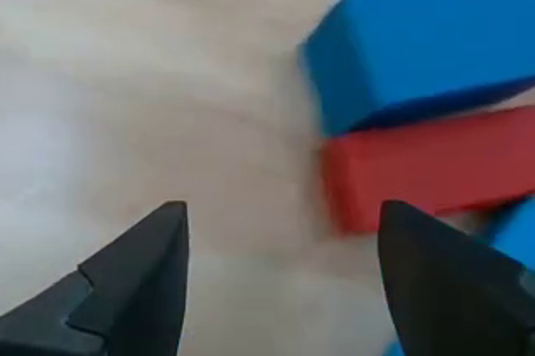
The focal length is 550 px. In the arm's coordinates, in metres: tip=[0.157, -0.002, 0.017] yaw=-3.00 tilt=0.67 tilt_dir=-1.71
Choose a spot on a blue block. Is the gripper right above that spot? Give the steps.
Blue block: at (418, 54)
Going straight down, the gripper lands at: (246, 238)
Offset right in the image ≈ 0.036 m
Offset up in the image ≈ 0.042 m
Image right, in the arm's axes = (cos(yaw), sin(yaw)) = (cos(-3.00), sin(-3.00)) = (-0.990, -0.141)
Image up, in the arm's axes = (-sin(yaw), cos(yaw)) = (0.141, -0.990)
Move = offset right * image right + offset up * image up = 0.036 * (-0.990, -0.141) + 0.042 * (0.141, -0.990) = (-0.030, -0.047) m
Goal = tip + move = (0.157, -0.002) + (-0.030, -0.047) = (0.127, -0.049) m
Length of the move = sqrt((-0.030)^2 + (-0.047)^2) = 0.056 m
Lined up (within 0.02 m)? 0.056 >= 0.02, so no
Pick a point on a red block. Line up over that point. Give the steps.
Red block: at (467, 162)
Going straight down, the gripper lands at: (246, 238)
Offset right in the image ≈ 0.056 m
Offset up in the image ≈ 0.019 m
Image right, in the arm's axes = (cos(yaw), sin(yaw)) = (cos(-3.00), sin(-3.00)) = (-0.990, -0.141)
Image up, in the arm's axes = (-sin(yaw), cos(yaw)) = (0.141, -0.990)
Move = offset right * image right + offset up * image up = 0.056 * (-0.990, -0.141) + 0.019 * (0.141, -0.990) = (-0.053, -0.027) m
Goal = tip + move = (0.157, -0.002) + (-0.053, -0.027) = (0.104, -0.029) m
Length of the move = sqrt((-0.053)^2 + (-0.027)^2) = 0.059 m
Lined up already (within 0.02 m)? 0.059 >= 0.02, so no
